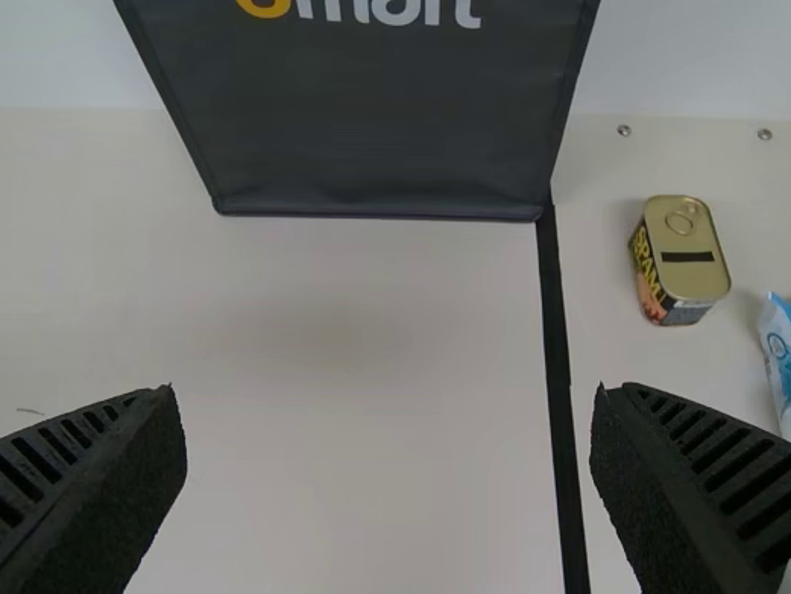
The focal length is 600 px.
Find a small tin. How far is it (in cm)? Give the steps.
Location: (674, 246)
Opposite edges: (661, 196), (693, 323)
Size in pixels = √((693 - 661)² + (323 - 196)²) = 131 px
True size ≈ 10.9 cm
Depth = focal length · true size / size in pixels = 600 · 10.9 / 131 = 49.9 cm
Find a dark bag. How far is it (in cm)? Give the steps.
Location: (313, 107)
Opposite edges: (169, 110), (567, 110)
Size in pixels = 567 - 169 = 398 px
True size ≈ 29.5 cm
Depth = focal length · true size / size in pixels = 600 · 29.5 / 398 = 44.5 cm
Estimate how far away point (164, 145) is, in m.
0.576
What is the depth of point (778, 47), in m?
0.536
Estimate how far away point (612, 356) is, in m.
0.485
